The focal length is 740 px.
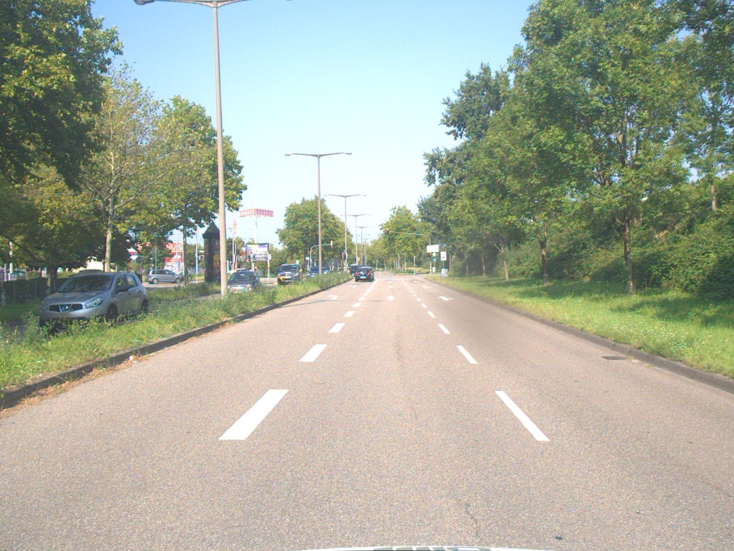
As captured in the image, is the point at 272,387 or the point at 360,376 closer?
the point at 272,387

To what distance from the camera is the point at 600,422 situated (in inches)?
304

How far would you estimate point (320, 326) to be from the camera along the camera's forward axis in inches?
820

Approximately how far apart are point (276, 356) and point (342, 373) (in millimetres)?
2532

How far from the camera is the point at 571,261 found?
47181 mm

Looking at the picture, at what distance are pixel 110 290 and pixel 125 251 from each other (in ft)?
126

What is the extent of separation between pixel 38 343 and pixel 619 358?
9878 millimetres

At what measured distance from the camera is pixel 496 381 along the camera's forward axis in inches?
422

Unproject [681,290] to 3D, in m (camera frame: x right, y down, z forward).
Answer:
(11.31, 0.53, 26.25)

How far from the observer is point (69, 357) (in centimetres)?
1114

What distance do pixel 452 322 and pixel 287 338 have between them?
6.85 metres

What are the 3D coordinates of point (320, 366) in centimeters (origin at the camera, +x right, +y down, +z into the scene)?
(-76, 144, 1235)

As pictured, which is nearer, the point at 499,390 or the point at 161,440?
the point at 161,440

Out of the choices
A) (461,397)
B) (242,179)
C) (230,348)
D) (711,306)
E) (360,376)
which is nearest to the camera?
(461,397)

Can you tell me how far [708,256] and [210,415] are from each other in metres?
23.1

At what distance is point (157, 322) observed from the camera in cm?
1645

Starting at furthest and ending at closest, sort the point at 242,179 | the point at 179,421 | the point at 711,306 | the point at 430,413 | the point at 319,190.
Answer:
the point at 319,190 → the point at 242,179 → the point at 711,306 → the point at 430,413 → the point at 179,421

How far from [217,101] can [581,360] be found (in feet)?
51.7

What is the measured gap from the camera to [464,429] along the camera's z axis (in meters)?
7.42

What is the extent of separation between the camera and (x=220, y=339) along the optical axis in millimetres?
16772

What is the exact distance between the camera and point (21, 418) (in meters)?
7.73

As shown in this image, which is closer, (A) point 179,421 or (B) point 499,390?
(A) point 179,421

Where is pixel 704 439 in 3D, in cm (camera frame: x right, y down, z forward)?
(322, 149, 696)
